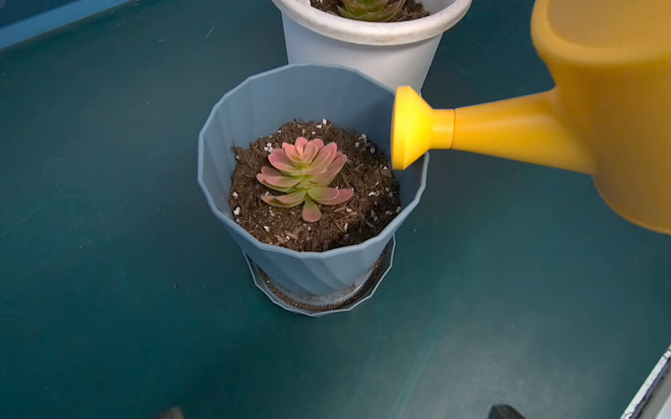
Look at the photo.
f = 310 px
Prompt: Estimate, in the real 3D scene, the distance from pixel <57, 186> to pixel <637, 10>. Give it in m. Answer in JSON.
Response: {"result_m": 0.422}

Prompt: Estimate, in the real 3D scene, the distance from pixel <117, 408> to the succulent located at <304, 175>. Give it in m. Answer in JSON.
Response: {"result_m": 0.217}

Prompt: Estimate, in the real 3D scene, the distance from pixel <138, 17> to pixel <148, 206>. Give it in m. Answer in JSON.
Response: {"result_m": 0.275}

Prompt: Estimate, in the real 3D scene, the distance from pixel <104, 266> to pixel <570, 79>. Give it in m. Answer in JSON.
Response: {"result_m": 0.343}

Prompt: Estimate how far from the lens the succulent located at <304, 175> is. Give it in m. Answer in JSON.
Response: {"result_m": 0.210}

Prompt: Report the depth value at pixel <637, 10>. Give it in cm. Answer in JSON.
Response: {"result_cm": 9.0}

